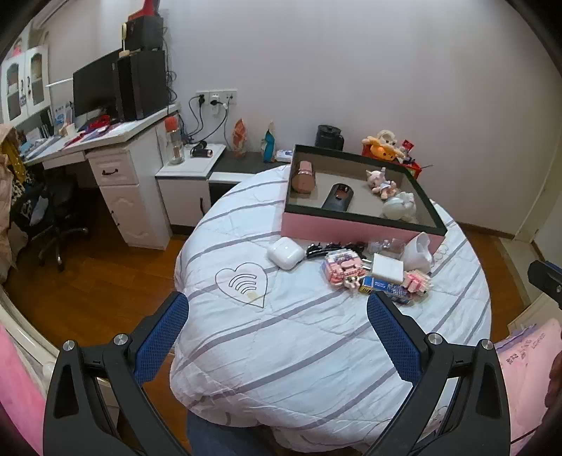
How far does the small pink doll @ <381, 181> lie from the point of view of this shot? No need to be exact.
About 17 inches.
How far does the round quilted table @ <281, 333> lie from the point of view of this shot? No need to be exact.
About 9 inches.
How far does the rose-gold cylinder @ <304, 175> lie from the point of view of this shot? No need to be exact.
About 15 inches.
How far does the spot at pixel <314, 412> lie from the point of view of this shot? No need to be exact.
About 6 inches.
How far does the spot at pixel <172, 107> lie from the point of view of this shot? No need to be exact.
About 39 inches.
